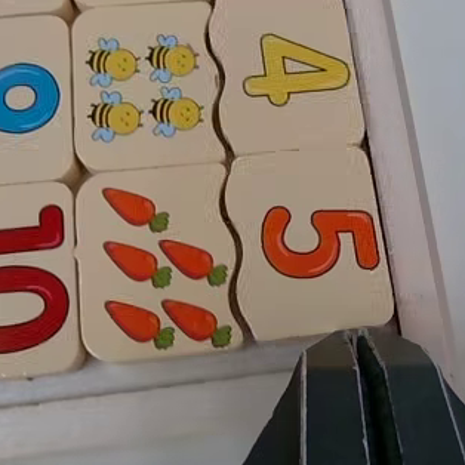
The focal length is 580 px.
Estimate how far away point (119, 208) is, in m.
0.11
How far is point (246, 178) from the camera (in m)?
0.11
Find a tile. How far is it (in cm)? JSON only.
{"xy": [301, 206], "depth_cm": 10.9}
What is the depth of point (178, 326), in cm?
10.2
